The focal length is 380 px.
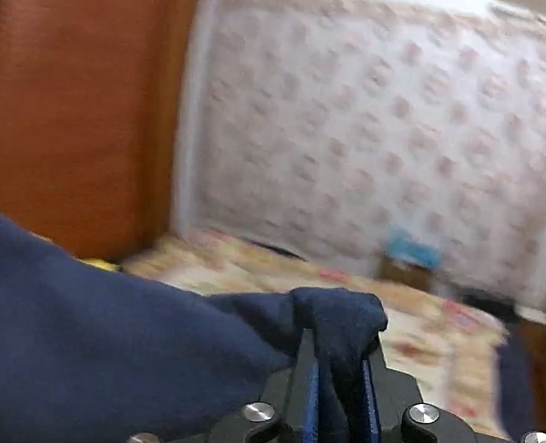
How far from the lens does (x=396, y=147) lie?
195.9 cm

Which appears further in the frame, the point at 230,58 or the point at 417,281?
the point at 230,58

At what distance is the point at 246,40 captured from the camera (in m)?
2.138

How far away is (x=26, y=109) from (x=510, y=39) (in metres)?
2.152

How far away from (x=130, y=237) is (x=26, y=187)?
1.924 ft

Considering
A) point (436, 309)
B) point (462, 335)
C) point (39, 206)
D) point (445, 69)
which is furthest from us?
point (445, 69)

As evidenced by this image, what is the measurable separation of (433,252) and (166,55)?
1670 mm

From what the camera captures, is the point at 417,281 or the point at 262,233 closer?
the point at 417,281

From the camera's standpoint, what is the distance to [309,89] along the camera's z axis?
206.8 cm

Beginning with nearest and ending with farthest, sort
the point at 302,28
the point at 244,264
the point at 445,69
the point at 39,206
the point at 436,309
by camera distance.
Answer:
the point at 39,206 < the point at 436,309 < the point at 244,264 < the point at 445,69 < the point at 302,28

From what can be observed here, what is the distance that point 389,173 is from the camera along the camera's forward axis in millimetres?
2010

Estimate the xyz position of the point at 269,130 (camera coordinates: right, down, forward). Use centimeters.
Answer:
(-3.1, -54.8, 222.0)

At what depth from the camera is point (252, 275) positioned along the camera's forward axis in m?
1.448

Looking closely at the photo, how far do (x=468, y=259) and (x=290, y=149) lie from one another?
3.958 feet

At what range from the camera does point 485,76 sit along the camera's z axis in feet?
5.420

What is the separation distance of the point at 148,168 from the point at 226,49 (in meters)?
1.105

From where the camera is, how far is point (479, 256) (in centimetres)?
185.2

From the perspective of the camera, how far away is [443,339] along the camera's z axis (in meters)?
1.143

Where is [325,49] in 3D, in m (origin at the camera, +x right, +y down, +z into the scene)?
(0.267, -0.983, 1.974)

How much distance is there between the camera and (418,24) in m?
1.731

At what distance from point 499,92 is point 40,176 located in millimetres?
2077

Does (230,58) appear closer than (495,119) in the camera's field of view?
No

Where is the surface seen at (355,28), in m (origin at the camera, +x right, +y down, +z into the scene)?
(0.423, -1.088, 1.877)
